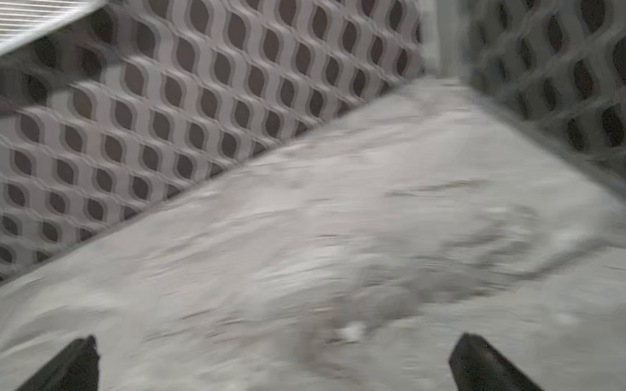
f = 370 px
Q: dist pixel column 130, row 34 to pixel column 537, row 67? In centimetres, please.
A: 54.3 cm.
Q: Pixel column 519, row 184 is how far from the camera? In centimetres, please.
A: 43.7 cm.
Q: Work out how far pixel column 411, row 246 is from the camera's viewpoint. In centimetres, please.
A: 42.3 cm.
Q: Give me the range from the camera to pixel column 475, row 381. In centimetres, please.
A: 10.1 cm.
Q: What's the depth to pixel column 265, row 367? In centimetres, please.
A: 37.8 cm.
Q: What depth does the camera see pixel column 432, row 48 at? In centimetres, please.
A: 63.9 cm.
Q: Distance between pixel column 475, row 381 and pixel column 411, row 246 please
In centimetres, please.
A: 32.8 cm.
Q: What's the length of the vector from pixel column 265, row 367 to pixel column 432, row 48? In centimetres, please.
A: 54.0 cm.
